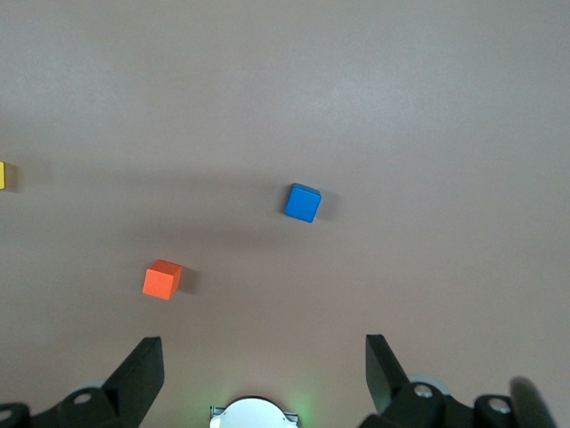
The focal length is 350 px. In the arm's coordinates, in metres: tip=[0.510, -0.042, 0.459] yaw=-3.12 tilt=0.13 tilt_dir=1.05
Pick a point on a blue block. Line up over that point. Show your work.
Blue block: pixel (304, 202)
Where the gripper would land: (294, 194)
Offset right in the image ≈ 0.015 m
Offset up in the image ≈ -0.013 m
Image right, in the arm's axes = (cos(yaw), sin(yaw)) = (cos(-3.12), sin(-3.12)) = (-1.000, -0.022)
Image up, in the arm's axes = (-sin(yaw), cos(yaw)) = (0.022, -1.000)
Move = offset right × image right + offset up × image up = 0.015 × (-1.000, -0.022) + (-0.013) × (0.022, -1.000) = (-0.015, 0.013) m
Goal = tip + move = (0.510, -0.042) + (-0.015, 0.013) = (0.495, -0.029) m
Distance to move = √((-0.015)² + 0.013²) = 0.01985 m
Lined up already (within 0.02 m)? 0.01985 < 0.02, so yes
